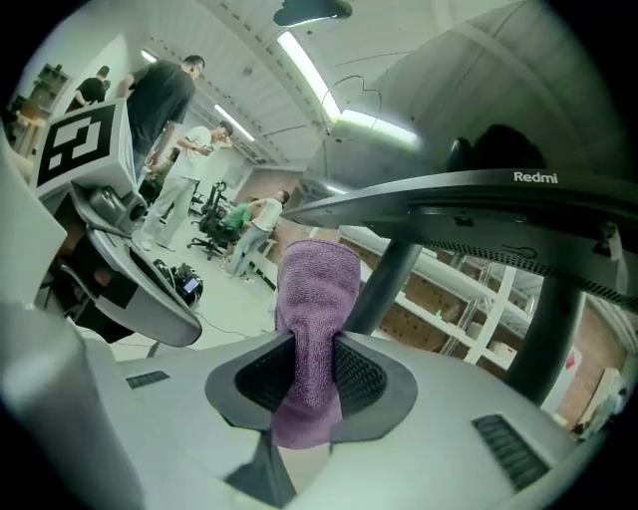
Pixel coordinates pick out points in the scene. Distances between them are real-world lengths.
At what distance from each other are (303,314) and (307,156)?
4129 mm

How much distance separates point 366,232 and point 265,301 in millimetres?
1680

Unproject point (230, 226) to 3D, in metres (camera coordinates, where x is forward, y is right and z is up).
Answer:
(2.267, -1.401, 0.459)

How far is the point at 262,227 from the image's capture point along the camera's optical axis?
209.9 centimetres

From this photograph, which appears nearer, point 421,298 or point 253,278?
point 421,298

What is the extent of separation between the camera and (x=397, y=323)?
165.6 centimetres

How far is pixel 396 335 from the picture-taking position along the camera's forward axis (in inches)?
63.63

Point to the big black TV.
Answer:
(479, 194)

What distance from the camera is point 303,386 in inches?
3.29

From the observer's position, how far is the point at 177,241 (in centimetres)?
188.0

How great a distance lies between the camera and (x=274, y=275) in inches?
111.82

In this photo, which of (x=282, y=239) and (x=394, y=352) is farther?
(x=282, y=239)

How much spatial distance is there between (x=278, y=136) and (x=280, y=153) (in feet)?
2.687

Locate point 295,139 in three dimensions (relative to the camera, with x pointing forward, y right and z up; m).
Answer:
(2.917, -0.461, 2.600)

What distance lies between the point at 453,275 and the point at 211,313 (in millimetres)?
2173

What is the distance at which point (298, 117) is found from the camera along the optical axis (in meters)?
2.176

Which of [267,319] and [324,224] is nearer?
[324,224]

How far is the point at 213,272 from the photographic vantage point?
1897mm
